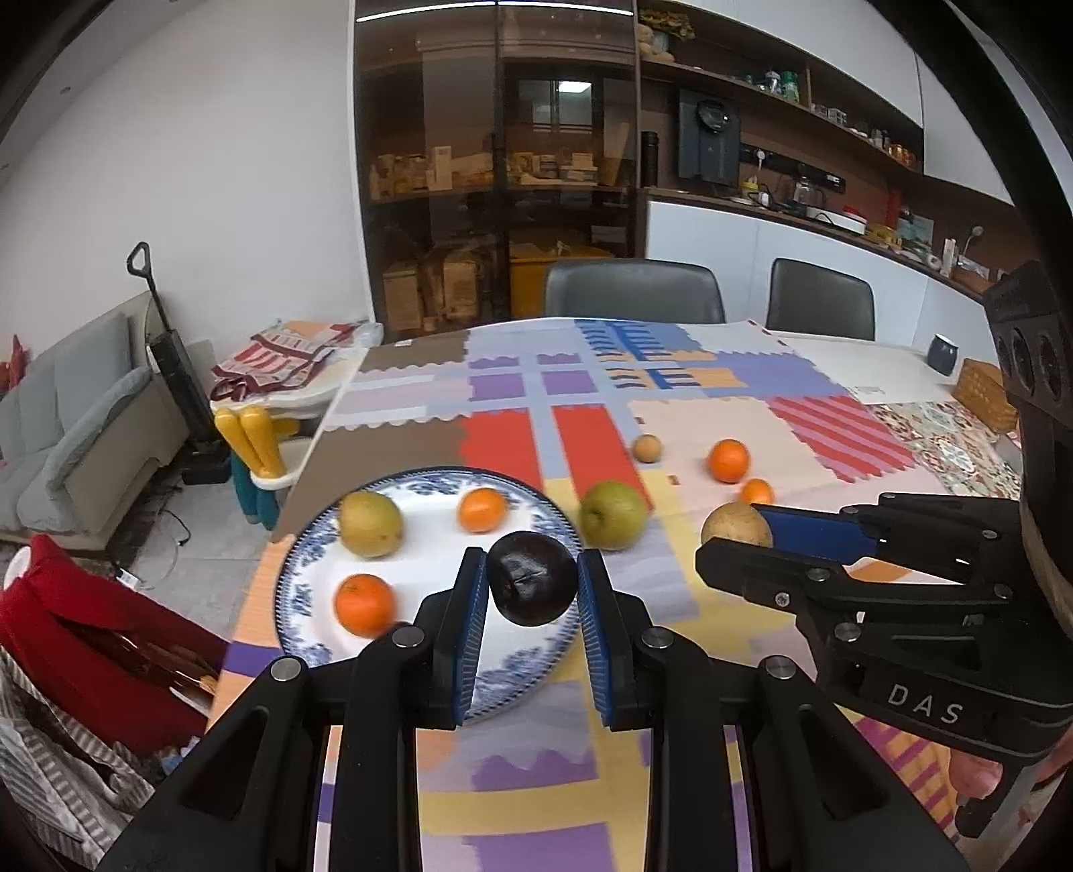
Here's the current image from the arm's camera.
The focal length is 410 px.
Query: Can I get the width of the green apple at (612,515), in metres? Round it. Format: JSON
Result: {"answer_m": 0.05}
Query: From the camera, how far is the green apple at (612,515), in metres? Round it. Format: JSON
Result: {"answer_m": 0.26}
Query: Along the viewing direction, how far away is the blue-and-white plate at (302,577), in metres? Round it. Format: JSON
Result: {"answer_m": 0.25}
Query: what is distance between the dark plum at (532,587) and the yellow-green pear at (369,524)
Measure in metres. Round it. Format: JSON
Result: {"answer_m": 0.18}
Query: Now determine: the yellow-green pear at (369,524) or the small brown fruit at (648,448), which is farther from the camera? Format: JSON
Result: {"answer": "small brown fruit"}
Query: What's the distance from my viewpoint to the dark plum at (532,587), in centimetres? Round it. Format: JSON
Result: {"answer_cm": 11}
